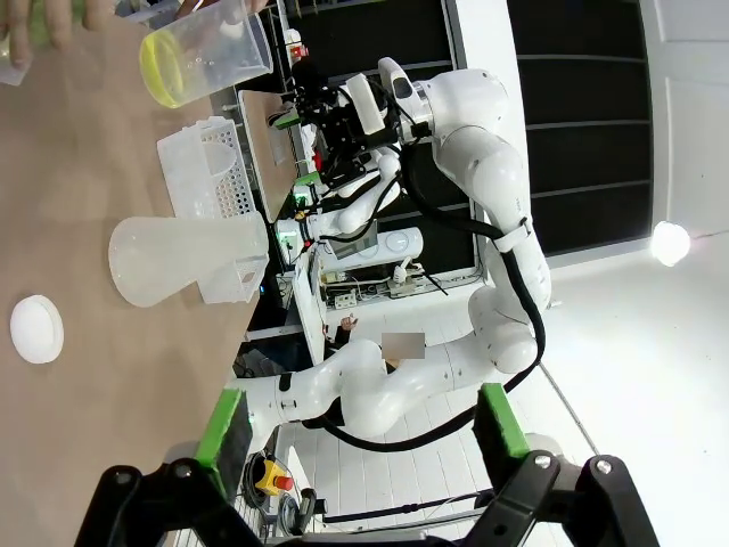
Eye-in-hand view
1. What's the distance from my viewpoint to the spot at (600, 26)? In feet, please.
12.1
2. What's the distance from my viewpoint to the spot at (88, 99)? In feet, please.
1.2
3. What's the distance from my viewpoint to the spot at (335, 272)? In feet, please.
10.4
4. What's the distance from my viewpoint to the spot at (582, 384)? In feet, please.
10.3
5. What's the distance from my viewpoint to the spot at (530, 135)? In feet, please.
14.1
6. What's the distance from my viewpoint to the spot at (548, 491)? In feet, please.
0.3
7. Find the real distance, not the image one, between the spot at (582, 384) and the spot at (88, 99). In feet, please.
12.2
